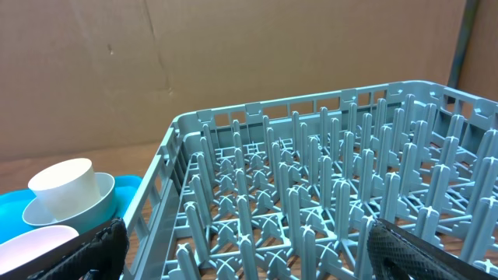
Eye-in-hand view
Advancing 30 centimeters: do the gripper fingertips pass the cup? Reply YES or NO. YES
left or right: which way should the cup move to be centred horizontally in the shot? right
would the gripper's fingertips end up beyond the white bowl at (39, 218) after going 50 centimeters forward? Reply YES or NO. YES
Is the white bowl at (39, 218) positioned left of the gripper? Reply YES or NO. YES
